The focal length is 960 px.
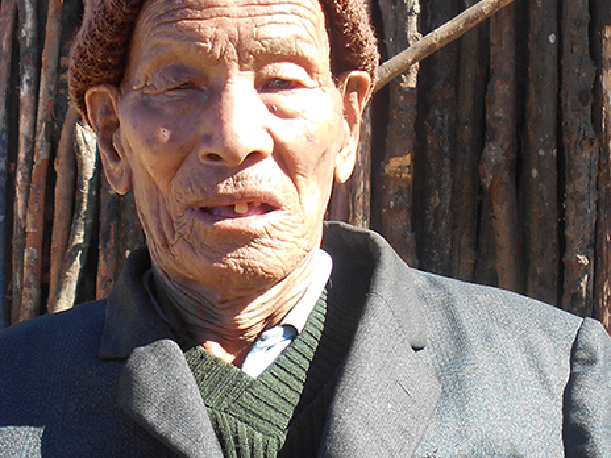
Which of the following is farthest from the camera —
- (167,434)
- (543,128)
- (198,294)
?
(543,128)

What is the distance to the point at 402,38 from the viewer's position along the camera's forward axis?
423 centimetres

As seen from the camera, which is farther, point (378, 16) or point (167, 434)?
point (378, 16)

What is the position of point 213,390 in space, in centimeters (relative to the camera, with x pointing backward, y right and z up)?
(-140, -14, -24)

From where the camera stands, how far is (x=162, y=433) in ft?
4.15

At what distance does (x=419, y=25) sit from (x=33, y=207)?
81.9 inches

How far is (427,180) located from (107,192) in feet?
5.13

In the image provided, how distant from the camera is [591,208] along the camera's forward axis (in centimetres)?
420

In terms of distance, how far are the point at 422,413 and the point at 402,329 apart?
146mm

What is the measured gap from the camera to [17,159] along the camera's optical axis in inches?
193

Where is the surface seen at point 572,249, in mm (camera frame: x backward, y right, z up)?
(-4186, 1145, -92)

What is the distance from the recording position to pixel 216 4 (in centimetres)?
141

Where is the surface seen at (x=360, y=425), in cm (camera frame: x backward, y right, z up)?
(-130, 7, -27)

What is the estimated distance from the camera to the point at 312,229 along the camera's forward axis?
149cm

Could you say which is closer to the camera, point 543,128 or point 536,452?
point 536,452

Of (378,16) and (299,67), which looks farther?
(378,16)

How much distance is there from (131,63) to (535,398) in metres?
0.80

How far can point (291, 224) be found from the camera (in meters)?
1.44

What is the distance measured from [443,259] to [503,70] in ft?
2.86

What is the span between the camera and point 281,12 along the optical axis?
1.44 metres

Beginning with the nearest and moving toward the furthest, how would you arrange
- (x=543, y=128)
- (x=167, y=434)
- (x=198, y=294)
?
1. (x=167, y=434)
2. (x=198, y=294)
3. (x=543, y=128)

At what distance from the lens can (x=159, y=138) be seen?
143cm

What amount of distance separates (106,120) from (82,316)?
334 millimetres
